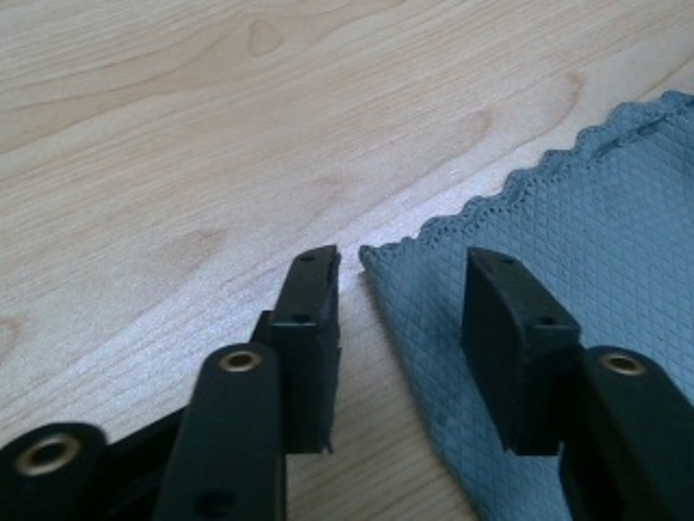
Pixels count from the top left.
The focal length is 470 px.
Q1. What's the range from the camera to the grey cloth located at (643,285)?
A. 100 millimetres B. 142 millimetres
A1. A

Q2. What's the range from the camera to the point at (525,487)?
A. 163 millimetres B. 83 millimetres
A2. B

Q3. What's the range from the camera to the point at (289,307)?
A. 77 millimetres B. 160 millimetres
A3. A

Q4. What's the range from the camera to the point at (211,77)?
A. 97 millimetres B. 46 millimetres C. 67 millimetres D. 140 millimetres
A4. D

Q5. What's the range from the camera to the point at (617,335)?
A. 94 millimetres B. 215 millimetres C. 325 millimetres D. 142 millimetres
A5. A

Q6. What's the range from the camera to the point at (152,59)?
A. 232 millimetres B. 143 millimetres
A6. B

